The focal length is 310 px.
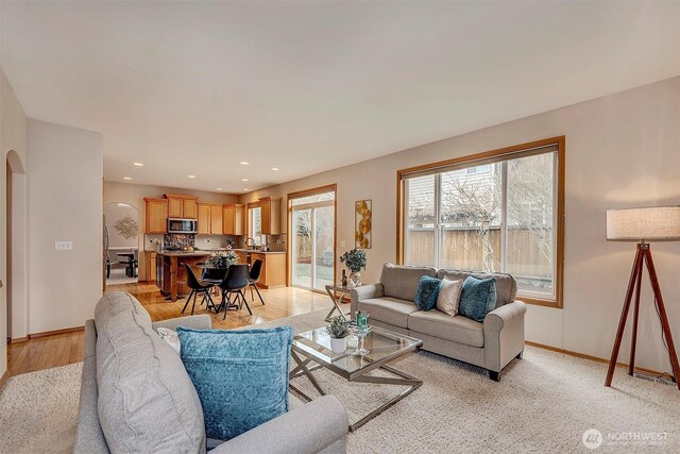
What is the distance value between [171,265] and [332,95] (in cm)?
472

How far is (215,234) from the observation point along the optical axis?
9.43 metres

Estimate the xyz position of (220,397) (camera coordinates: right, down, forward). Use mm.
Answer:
(-452, 642, 1175)

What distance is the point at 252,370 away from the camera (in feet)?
3.91

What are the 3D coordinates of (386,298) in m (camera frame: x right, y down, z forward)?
(0.61, 0.93, 4.08)

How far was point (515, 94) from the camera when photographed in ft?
9.99

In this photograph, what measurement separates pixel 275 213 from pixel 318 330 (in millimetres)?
5328

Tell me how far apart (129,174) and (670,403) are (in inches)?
352

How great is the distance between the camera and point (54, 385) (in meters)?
2.64

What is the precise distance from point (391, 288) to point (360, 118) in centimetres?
220

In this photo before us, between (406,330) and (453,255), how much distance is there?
157cm

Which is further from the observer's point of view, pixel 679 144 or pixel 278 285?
pixel 278 285

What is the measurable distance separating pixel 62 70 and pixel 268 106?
67.7 inches

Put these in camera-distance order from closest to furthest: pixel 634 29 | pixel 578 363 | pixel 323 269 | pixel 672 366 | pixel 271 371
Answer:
1. pixel 271 371
2. pixel 634 29
3. pixel 672 366
4. pixel 578 363
5. pixel 323 269

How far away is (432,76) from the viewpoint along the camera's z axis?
106 inches

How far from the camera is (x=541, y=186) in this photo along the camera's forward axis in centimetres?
365

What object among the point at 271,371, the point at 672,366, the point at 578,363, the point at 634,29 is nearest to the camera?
the point at 271,371

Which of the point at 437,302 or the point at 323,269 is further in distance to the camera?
the point at 323,269

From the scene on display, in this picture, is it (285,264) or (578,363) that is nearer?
(578,363)

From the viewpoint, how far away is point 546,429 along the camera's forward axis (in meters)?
2.09

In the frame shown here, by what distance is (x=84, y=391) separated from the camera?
1152 mm

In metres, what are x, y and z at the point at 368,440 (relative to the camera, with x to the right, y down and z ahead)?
(0.18, 1.35, 1.97)

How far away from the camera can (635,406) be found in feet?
7.68
